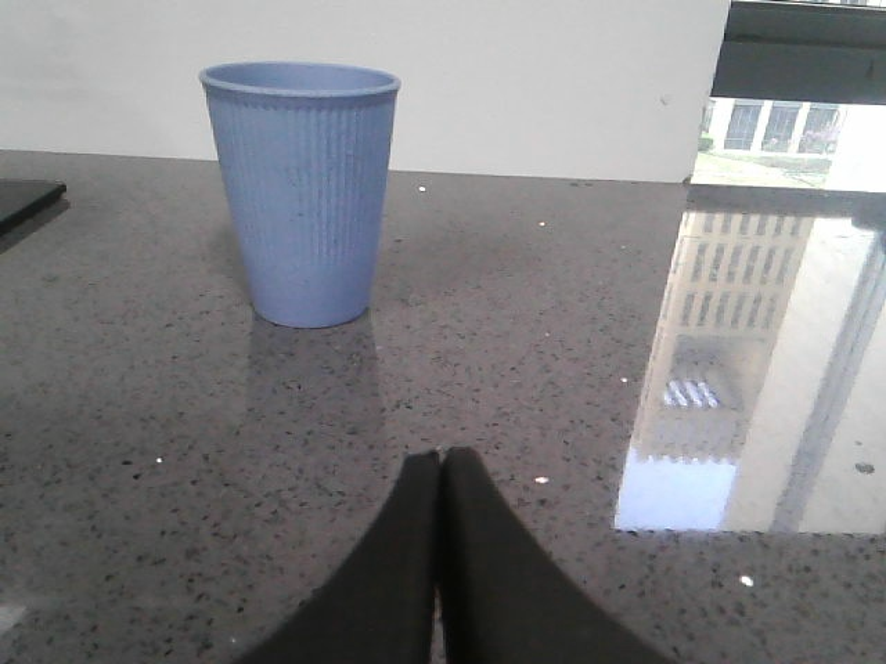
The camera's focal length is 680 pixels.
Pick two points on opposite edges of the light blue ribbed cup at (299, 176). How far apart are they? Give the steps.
True size ~ 12.6 cm
Endpoints: (299, 62), (299, 327)
Size in the image = 327 - 62 = 265 px
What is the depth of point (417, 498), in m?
0.090
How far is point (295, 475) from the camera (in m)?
0.223
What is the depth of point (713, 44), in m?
0.517
